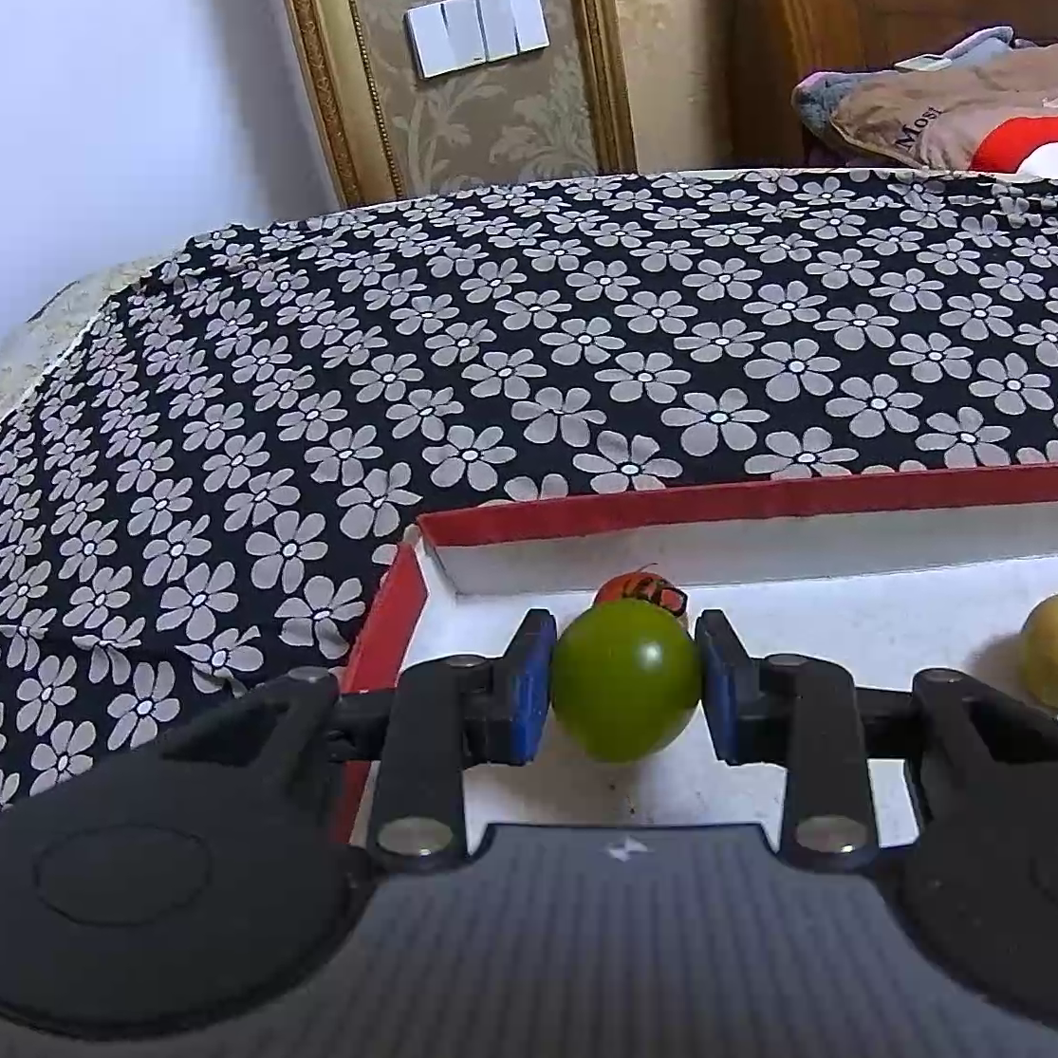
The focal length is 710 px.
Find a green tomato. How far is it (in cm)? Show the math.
Pixel: (623, 662)
Opposite edges: (579, 615), (669, 742)
Size in the image = √((669 − 579)² + (742 − 615)²) = 156 px
Physical size ≈ 3.1 cm
Depth = focal length × physical size / size in the image = 710 × 3.1 / 156 = 14.1 cm
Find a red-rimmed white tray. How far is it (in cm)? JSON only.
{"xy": [887, 577], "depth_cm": 19.3}
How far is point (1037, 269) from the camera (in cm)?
32.8
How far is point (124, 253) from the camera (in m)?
0.669
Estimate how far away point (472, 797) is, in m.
0.162
